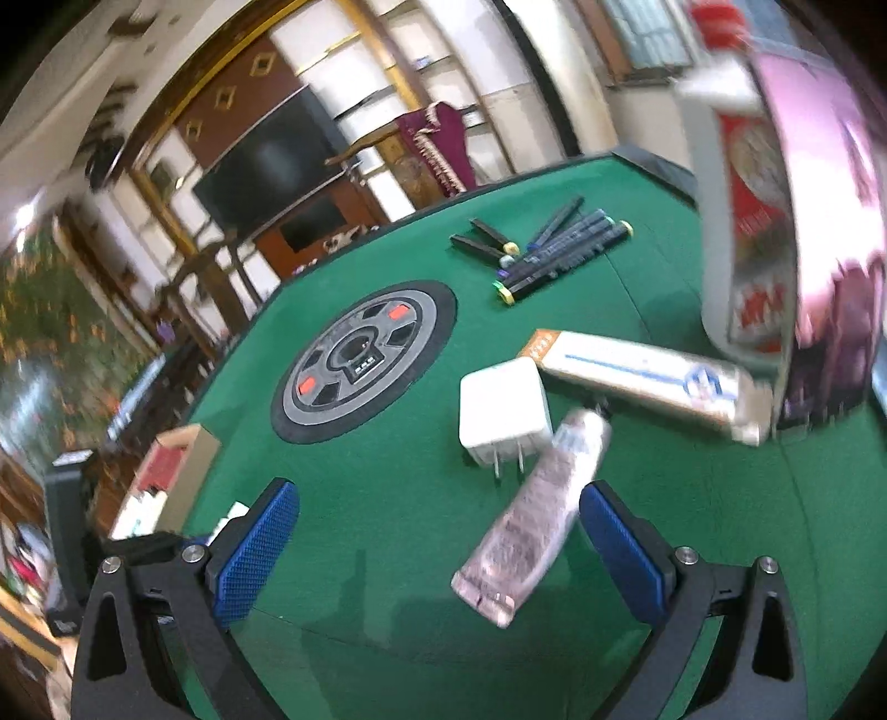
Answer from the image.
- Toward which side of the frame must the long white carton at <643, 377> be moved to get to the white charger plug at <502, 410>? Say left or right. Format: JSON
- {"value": "left"}
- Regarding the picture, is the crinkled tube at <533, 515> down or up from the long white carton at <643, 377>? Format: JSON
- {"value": "down"}
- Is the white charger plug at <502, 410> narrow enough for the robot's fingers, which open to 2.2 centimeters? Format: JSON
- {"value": false}
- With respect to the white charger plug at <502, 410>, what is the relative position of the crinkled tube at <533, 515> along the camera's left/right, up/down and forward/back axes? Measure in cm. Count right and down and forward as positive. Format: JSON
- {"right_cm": 0.9, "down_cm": 4.4, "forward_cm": -3.4}
